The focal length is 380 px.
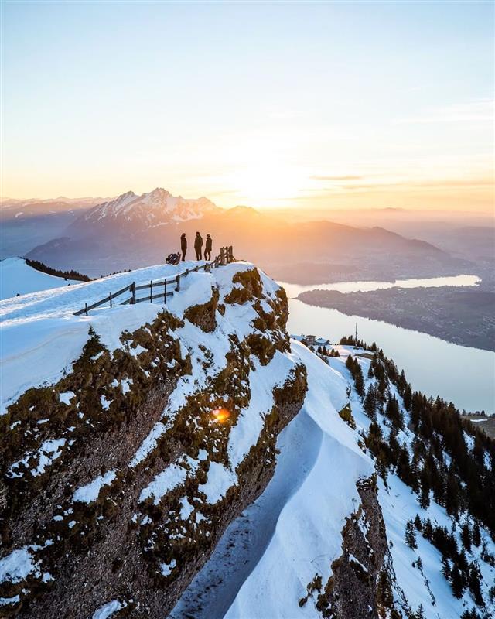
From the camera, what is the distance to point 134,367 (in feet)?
47.1

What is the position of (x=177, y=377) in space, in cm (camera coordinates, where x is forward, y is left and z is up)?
(1691, 314, -307)

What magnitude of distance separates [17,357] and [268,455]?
554 inches

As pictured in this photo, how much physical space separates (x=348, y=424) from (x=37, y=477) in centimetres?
2501

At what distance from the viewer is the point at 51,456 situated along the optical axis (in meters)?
10.6

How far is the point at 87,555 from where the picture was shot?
1095 centimetres

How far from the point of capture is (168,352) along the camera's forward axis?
55.2ft

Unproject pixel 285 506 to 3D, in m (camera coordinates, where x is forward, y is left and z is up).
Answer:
(18.95, -1.93, -9.91)

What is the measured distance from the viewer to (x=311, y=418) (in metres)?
25.7

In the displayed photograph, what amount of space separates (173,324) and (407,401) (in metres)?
68.4

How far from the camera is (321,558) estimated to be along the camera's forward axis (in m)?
17.3

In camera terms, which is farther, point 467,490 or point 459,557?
point 467,490

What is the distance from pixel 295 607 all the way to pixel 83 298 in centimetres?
1761

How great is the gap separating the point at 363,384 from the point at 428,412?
1525cm

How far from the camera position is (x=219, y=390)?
19125mm

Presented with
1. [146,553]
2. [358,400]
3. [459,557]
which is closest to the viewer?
[146,553]

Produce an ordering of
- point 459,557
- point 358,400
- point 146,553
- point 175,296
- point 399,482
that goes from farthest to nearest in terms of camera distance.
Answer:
point 358,400 → point 399,482 → point 459,557 → point 175,296 → point 146,553

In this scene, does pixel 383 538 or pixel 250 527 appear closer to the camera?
pixel 250 527

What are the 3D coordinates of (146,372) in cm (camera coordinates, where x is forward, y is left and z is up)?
(1494, 401, -250)

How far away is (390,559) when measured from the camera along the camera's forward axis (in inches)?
971

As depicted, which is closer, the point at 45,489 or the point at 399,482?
the point at 45,489

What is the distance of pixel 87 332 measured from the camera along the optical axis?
13.2 meters

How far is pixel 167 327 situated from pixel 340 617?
14991 millimetres
